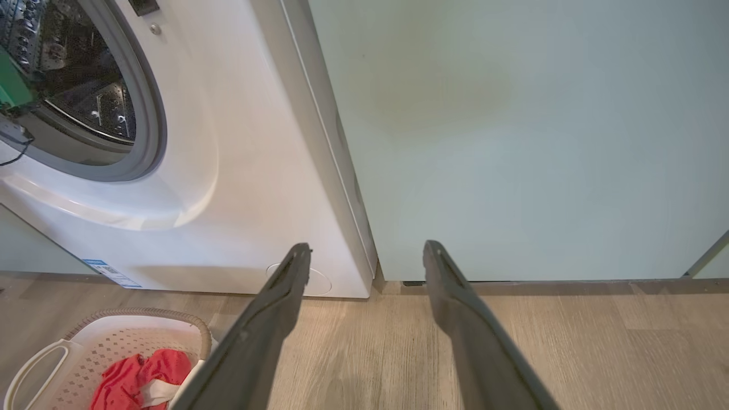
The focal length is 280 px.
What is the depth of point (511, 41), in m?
0.19
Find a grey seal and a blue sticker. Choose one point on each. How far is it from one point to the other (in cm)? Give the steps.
Grey seal: pixel (153, 125), depth ≈ 29.5 cm
Blue sticker: pixel (111, 274), depth ≈ 59.0 cm
Gap in the image plane ≈ 40.5 cm
Depth gap = 59.0 - 29.5 = 29.5 cm
Straight-line distance = √(gap in the image plane² + depth gap²) = √(40.5² + 29.5²) = 50.1 cm
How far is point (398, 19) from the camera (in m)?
0.19
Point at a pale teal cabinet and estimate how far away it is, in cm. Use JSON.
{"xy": [513, 142], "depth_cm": 24.3}
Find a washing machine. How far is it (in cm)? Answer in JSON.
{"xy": [227, 170], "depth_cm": 30.5}
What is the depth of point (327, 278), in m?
0.45
